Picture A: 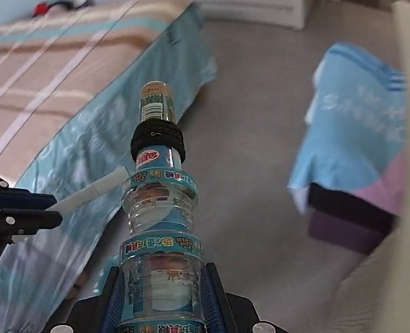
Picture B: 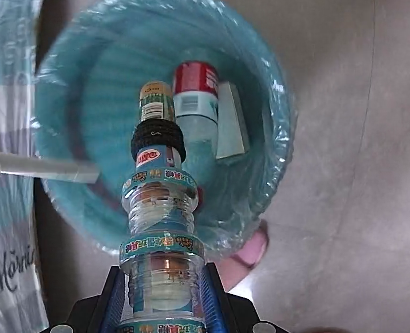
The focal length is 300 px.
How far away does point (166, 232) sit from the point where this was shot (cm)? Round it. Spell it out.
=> Eleven centimetres
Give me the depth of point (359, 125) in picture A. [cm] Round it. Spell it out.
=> Sixty centimetres
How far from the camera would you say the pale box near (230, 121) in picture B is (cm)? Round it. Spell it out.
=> Forty centimetres
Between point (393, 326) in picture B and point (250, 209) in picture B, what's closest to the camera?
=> Point (250, 209) in picture B
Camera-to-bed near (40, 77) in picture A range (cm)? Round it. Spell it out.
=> Ninety-three centimetres
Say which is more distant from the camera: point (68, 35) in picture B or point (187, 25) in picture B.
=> Point (187, 25) in picture B
